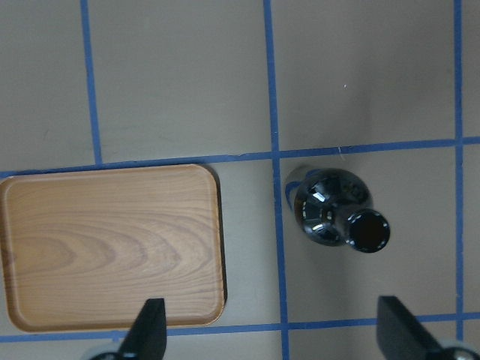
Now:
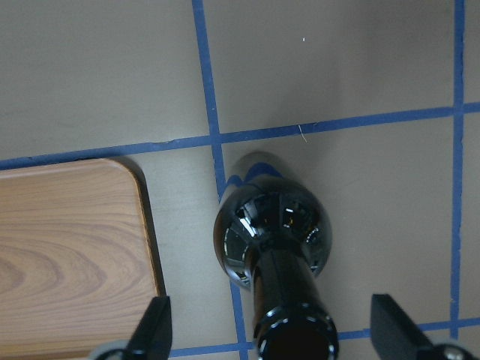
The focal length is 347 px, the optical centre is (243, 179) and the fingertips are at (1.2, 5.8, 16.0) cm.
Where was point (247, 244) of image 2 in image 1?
[321, 208]
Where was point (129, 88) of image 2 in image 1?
[215, 115]
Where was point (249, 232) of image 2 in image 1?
[320, 200]
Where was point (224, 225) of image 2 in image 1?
[302, 200]
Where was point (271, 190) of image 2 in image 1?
[332, 175]
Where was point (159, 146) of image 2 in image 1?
[233, 158]
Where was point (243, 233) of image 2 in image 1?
[316, 202]
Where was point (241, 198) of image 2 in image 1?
[311, 182]
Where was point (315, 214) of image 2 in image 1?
[364, 192]
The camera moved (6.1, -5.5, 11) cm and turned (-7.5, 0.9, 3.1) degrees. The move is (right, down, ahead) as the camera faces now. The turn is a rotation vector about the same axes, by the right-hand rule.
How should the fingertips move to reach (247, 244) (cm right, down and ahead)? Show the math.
Same point in image 1: (321, 208)
Lens distortion: small
With the camera's turn undone = (321, 208) rotated by (7.5, -0.9, -3.1) degrees = (315, 158)
Disparity in y = 158 - 244 = -86 px
Pixels from centre = 158 - 179 = -21 px
Depth = (focal length * move down - pixels from centre * move ahead) / disparity = (347 * (-5.5) - (-21) * 11) / (-86) = (-1908.5 - (-231)) / (-86) = -1677.5 / (-86) = 19.5 cm
Right of the camera = (x - centre x) * depth / focal length = (247 - 243) * 19.5 / 347 = 0.2 cm
Down from the camera = (y - centre y) * depth / focal length = (244 - 179) * 19.5 / 347 = 3.7 cm
From the fingertips = (right, down, depth) - fingertips = (0.2, 3.7, 19.5) - (1.2, 5.8, 16.0) = (-1.0, -2.1, 3.5) cm
Would closing now pinch that exact spot? no
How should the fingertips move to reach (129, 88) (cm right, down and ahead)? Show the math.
Same point in image 1: (215, 115)
Lens distortion: small
With the camera's turn undone = (215, 115) rotated by (7.5, -0.9, -3.1) degrees = (204, 68)
Disparity in x = 204 - 129 = 75 px
Pixels from centre = 204 - 243 = -39 px
Depth = (focal length * move right - pixels from centre * move ahead) / disparity = (347 * 6.1 - (-39) * 11) / 75 = (2116.7 - (-429)) / 75 = 2545.7 / 75 = 33.9 cm
Right of the camera = (x - centre x) * depth / focal length = (129 - 243) * 33.9 / 347 = -11.1 cm
Down from the camera = (y - centre y) * depth / focal length = (88 - 179) * 33.9 / 347 = -8.9 cm
From the fingertips = (right, down, depth) - fingertips = (-11.1, -8.9, 33.9) - (1.2, 5.8, 16.0) = (-12.3, -14.7, 17.9) cm
Would closing now pinch that exact spot? no
